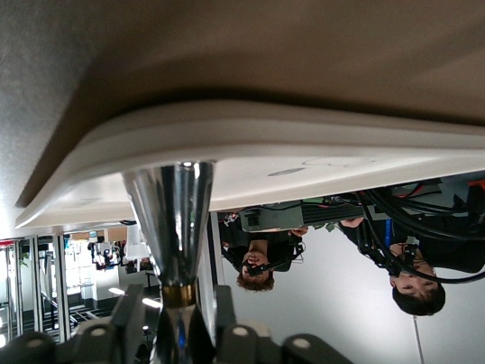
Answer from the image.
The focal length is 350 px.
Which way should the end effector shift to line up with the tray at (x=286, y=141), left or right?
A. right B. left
A. right

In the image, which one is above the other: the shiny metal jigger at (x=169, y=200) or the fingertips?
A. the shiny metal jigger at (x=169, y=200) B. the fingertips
A. the shiny metal jigger at (x=169, y=200)

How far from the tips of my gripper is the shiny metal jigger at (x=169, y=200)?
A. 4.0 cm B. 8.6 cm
B. 8.6 cm

